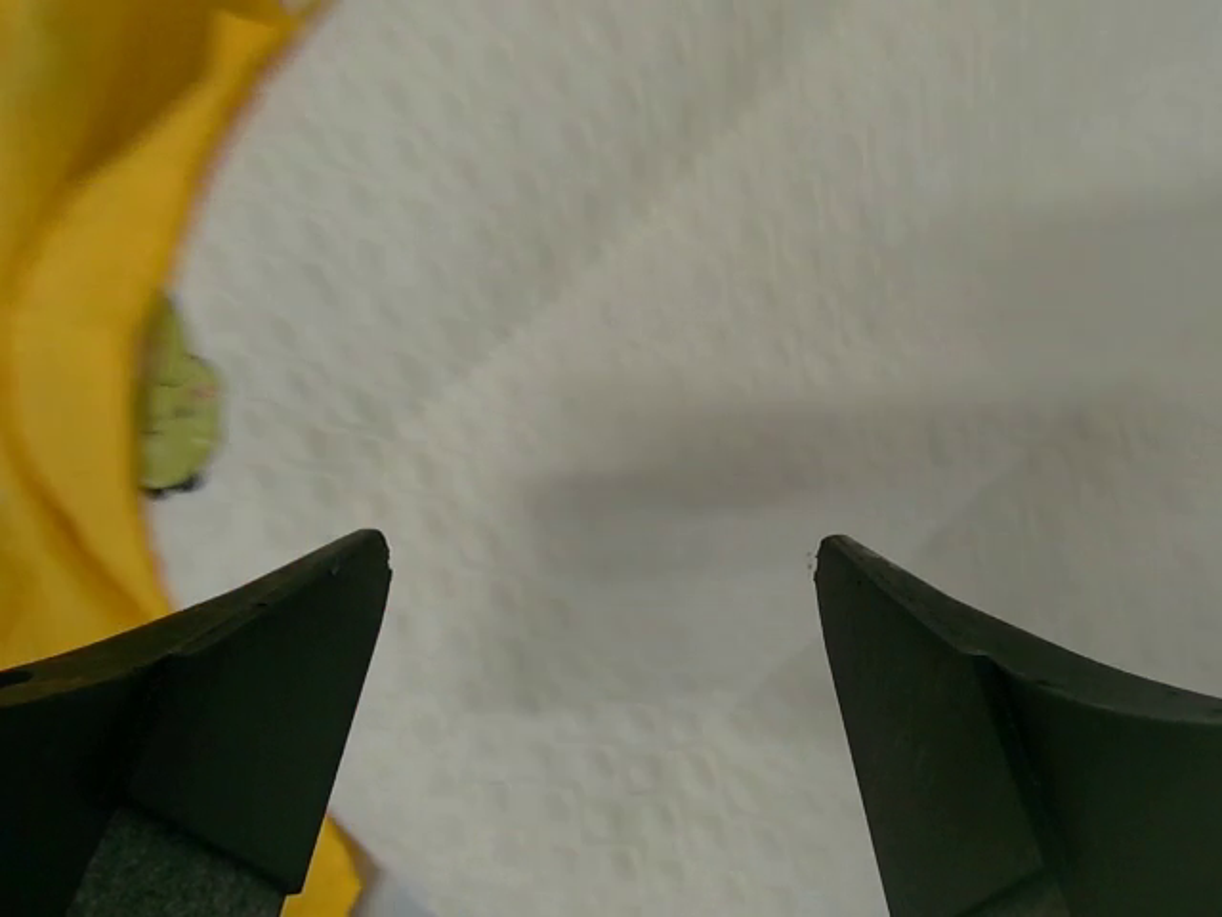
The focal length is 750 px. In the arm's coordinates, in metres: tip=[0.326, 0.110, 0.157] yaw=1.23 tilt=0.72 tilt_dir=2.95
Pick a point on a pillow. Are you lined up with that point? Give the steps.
Pillow: pixel (726, 383)
Going straight down, the gripper lands at: (632, 492)
Gap right in the picture ≈ 0.023 m
Gap up in the picture ≈ 0.030 m
Picture right, in the arm's axes = (cos(yaw), sin(yaw)) = (cos(1.23), sin(1.23)) = (0.334, 0.942)
Picture up, in the arm's axes = (-sin(yaw), cos(yaw)) = (-0.942, 0.334)
Move = gap right × picture right + gap up × picture up = 0.023 × (0.334, 0.942) + 0.030 × (-0.942, 0.334) = (-0.021, 0.032) m
New position = tip + move = (0.326, 0.110) + (-0.021, 0.032) = (0.305, 0.142) m
Length of the move = √((-0.021)² + 0.032²) = 0.038 m
Lined up (within 0.02 m)? 0.038 ≥ 0.02, so no
